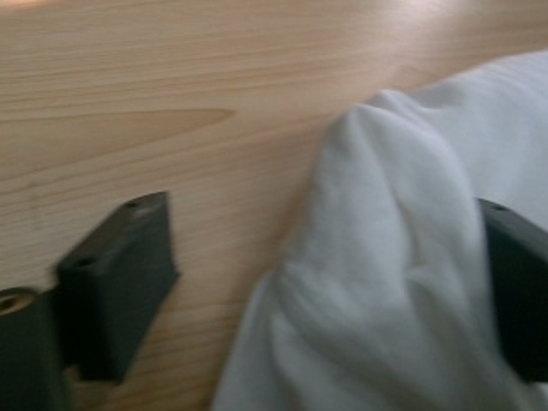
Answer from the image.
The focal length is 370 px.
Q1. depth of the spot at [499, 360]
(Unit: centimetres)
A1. 7.6

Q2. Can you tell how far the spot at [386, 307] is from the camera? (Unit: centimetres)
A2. 8.0

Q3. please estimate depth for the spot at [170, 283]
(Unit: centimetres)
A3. 9.9

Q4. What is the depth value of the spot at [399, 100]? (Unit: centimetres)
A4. 11.3

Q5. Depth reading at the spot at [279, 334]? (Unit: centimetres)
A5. 8.0

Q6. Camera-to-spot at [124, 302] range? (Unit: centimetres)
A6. 6.8

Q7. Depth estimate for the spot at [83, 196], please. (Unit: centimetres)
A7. 10.7

